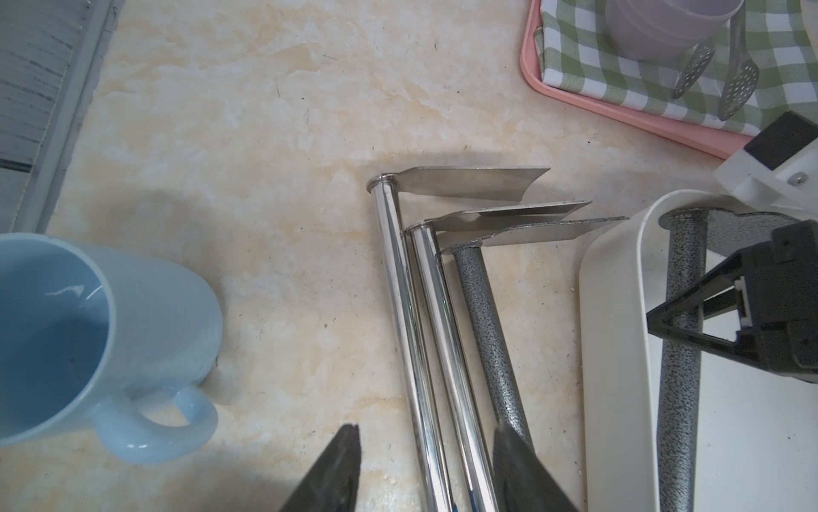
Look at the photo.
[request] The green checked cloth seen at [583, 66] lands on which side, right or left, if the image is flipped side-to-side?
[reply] left
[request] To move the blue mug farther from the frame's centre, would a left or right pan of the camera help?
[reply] right
